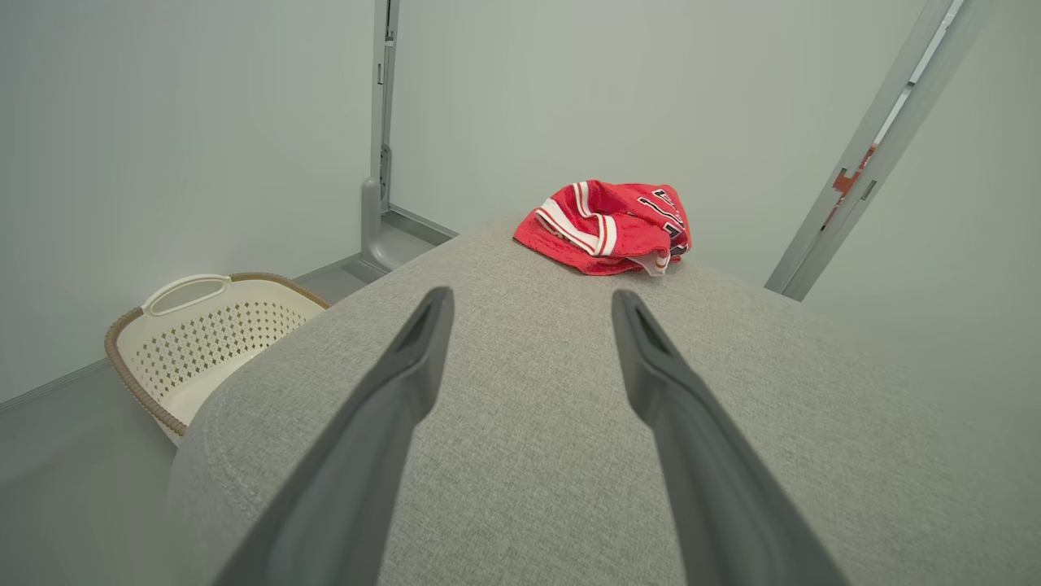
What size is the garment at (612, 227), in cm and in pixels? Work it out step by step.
Physical span ≈ 18.7 cm
Edges: (519, 226), (688, 229)
Span in the image = sqrt((688 - 519)^2 + (229 - 226)^2) = 169 px
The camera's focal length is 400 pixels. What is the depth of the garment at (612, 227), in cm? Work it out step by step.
Distance = focal length * physical span / span in the image = 400 * 18.7 / 169 = 44.3 cm
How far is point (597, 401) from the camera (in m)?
0.271
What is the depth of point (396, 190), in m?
1.122
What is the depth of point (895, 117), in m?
0.598
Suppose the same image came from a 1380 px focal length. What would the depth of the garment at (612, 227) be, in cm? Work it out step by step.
Distance = focal length * physical span / span in the image = 1380 * 18.7 / 169 = 152.7 cm
